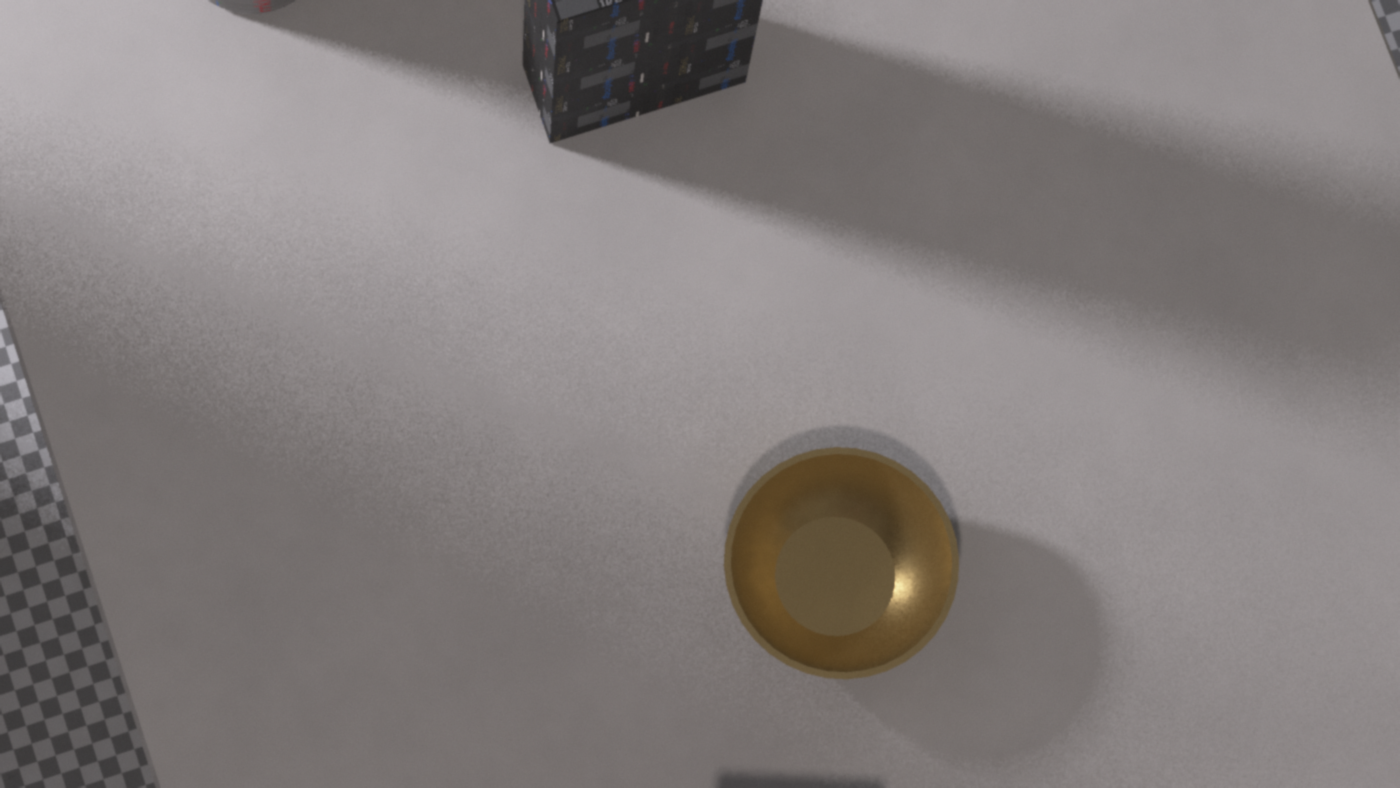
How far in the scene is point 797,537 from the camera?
176.3 centimetres

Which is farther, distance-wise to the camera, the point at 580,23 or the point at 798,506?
the point at 798,506

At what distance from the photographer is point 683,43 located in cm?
172.1

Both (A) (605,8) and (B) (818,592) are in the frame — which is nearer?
(A) (605,8)

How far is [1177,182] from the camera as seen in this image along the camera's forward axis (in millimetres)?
1811

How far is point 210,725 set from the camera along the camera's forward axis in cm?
173.6

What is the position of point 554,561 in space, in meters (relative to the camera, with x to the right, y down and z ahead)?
(-0.062, 0.071, 1.759)

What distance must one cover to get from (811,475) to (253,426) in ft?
0.79

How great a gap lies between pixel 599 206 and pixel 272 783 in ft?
0.94

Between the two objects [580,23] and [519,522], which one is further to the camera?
[519,522]

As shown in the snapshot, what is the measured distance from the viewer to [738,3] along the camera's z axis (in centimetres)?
169.3

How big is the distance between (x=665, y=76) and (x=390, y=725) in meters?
0.30

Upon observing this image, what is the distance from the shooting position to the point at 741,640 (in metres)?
1.76

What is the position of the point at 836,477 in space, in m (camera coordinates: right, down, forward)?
(0.058, 0.035, 1.755)

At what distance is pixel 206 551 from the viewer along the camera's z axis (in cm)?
175.2

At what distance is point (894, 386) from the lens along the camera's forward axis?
1.78m

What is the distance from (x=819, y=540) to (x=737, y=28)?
0.22 metres
